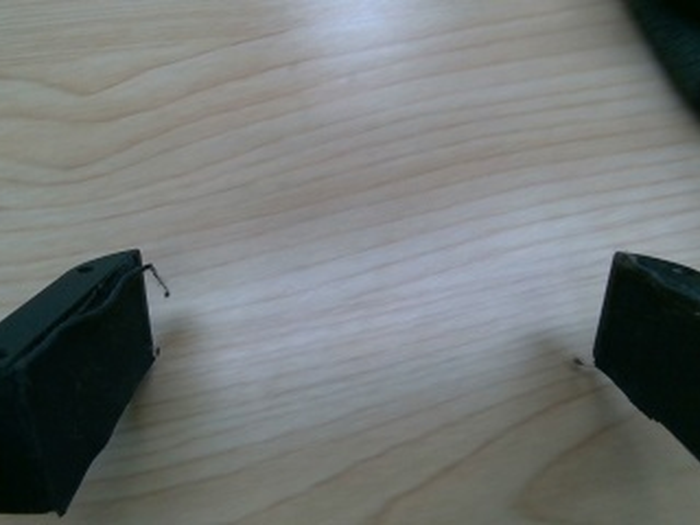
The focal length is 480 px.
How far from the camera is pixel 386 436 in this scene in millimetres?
95

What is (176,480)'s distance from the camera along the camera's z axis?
0.090 metres

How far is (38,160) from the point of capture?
11.7 centimetres

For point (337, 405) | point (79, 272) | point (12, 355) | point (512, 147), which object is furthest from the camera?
point (512, 147)

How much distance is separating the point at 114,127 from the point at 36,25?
0.165ft

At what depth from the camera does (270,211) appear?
0.115 m

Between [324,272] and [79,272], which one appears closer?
[79,272]

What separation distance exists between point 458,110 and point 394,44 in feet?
0.096

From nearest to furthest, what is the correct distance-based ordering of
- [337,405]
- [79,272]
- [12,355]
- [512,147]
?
[12,355] → [79,272] → [337,405] → [512,147]

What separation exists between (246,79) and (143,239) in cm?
5.5

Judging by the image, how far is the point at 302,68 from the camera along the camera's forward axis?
13.4cm

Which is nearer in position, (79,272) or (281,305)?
(79,272)

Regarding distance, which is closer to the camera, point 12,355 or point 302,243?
point 12,355

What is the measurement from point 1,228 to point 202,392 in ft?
0.213

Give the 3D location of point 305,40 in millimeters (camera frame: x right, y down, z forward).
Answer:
(-13, -66, 139)

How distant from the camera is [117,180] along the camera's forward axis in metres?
0.116

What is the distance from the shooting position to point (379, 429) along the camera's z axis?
9.6 cm

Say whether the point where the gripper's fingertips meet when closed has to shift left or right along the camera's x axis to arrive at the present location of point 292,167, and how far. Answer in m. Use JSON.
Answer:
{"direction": "left", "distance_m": 0.018}

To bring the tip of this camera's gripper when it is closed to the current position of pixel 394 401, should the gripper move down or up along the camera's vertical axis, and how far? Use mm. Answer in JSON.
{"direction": "down", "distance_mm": 26}

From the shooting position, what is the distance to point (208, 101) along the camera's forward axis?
0.420 ft

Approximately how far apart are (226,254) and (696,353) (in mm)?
89

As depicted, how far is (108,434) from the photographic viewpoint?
0.235 ft

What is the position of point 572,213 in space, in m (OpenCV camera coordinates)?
(0.054, -0.012, 0.119)

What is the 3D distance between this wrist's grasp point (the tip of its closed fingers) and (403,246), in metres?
0.011

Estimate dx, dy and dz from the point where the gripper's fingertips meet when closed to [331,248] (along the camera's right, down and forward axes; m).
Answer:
(-0.008, -0.005, 0.000)

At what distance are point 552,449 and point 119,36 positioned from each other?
15.6 centimetres

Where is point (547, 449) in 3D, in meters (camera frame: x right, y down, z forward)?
(0.039, 0.037, 0.096)
